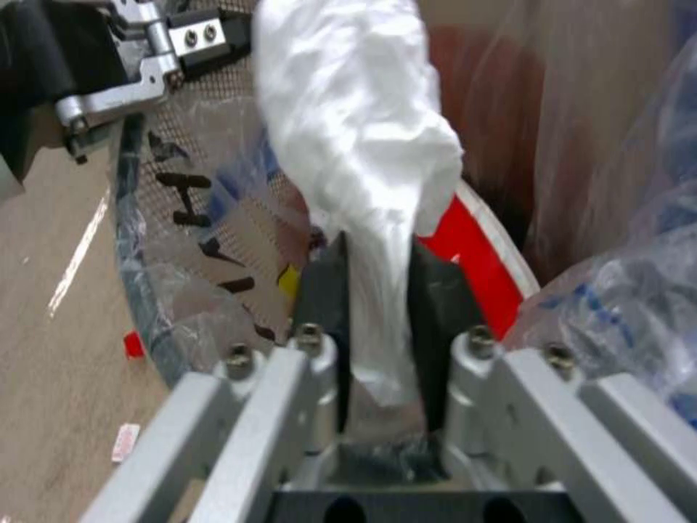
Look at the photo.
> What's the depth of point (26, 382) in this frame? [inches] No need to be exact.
Depth: 31 in.
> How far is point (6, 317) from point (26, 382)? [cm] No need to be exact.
Just about 20 cm.
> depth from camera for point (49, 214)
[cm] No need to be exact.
About 100 cm.
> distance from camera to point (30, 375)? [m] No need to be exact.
Somewhere near 0.79 m.
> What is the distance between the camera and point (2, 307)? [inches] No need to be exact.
Its depth is about 36 in.
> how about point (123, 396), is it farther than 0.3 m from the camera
Yes
